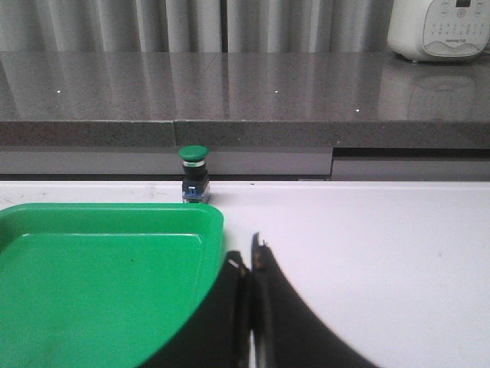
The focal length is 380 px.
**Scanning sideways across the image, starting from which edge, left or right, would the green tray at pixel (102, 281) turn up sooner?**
left

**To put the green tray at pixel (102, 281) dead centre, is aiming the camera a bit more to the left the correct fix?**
yes

